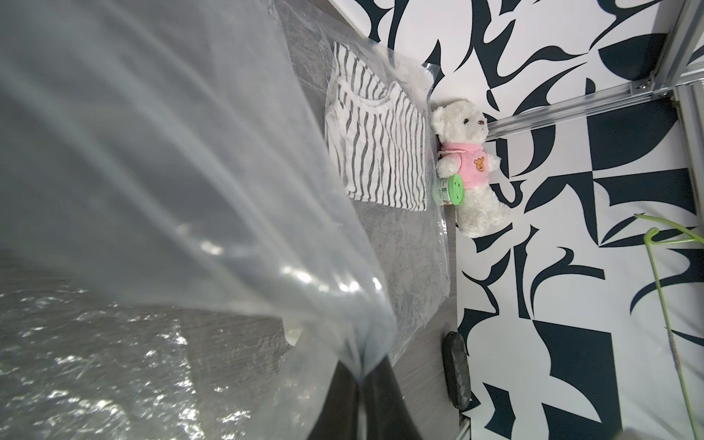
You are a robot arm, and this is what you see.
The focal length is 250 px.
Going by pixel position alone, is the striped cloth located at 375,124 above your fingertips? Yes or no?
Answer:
Yes
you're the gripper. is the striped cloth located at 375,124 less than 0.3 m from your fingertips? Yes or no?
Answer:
No
